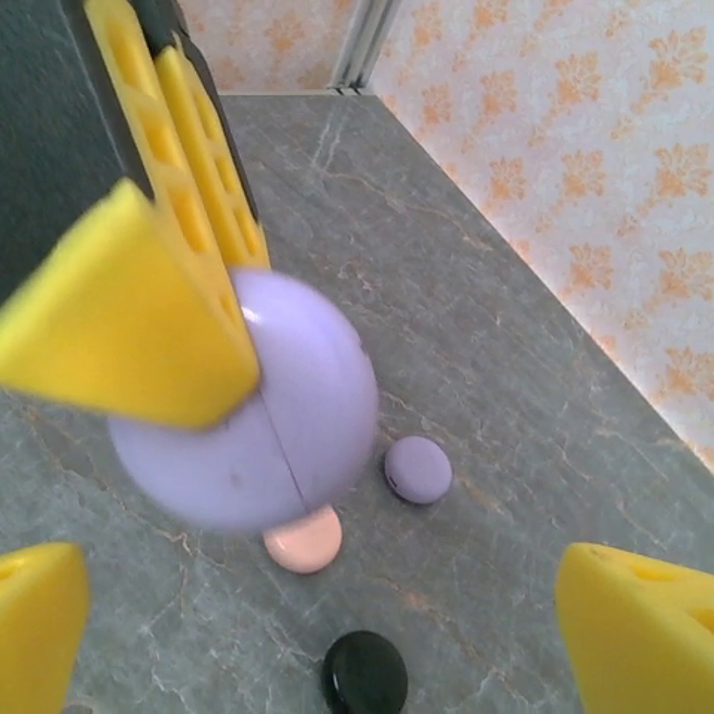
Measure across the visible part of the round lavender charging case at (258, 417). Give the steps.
Real span ≈ 4.5 cm
Edge pixels: (177, 513), (344, 318)
Span in the image = sqrt((344 - 177)^2 + (513 - 318)^2) = 257 px
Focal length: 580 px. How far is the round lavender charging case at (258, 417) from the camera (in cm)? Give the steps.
Distance from the camera = focal length * real span / span in the image = 580 * 4.5 / 257 = 10.2 cm
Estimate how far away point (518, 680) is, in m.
0.360
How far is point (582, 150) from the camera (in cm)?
59.1
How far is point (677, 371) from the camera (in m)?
0.563
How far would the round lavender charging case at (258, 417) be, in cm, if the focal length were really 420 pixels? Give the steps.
Distance from the camera = focal length * real span / span in the image = 420 * 4.5 / 257 = 7.4 cm
